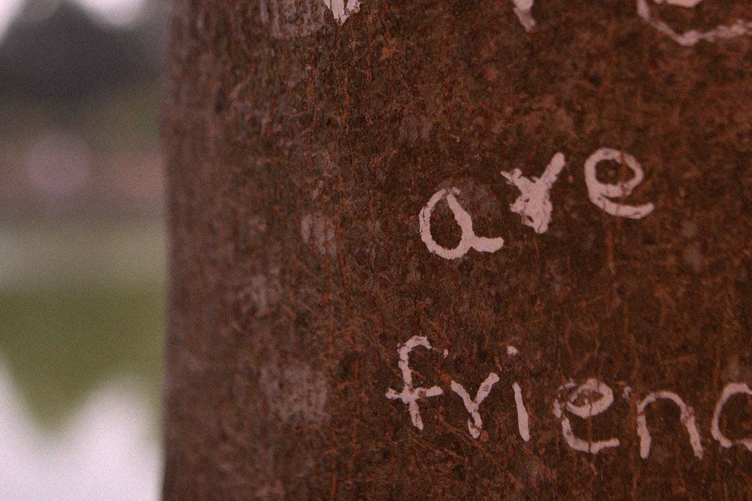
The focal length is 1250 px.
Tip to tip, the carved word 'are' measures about 7.0 centimeters.
